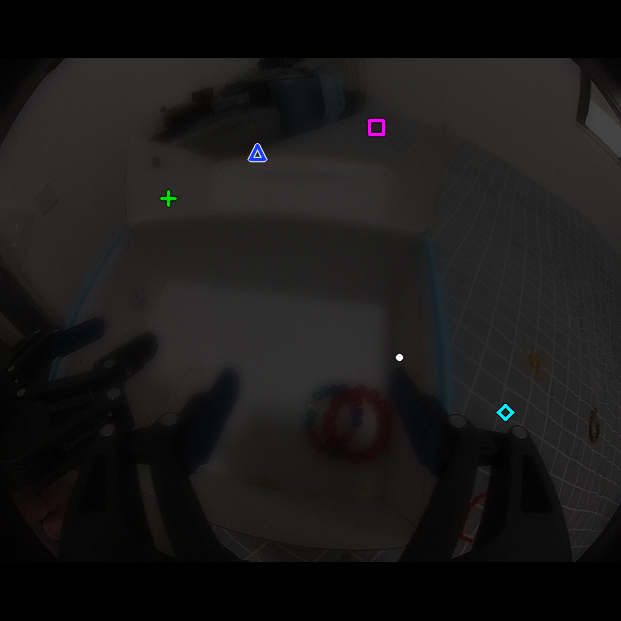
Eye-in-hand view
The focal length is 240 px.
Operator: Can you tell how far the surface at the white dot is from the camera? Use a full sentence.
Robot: In camera coordinates, the surface at the white dot has a depth of 23.3 cm.
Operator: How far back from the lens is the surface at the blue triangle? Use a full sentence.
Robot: The distance from the camera to the surface at the blue triangle is 63.1 cm.
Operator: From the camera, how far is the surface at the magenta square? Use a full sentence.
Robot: The range from the camera to the surface at the magenta square is 74.5 cm.
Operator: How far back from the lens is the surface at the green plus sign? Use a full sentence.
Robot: The z-distance from the camera to the surface at the green plus sign is 27.6 cm.
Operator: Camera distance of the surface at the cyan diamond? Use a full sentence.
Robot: The surface at the cyan diamond lies at roughly 20.4 cm from the camera.
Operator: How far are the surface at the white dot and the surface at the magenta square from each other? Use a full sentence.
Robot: In the real scene, the surface at the white dot and the surface at the magenta square are separated by 96.2 cm, point to point.
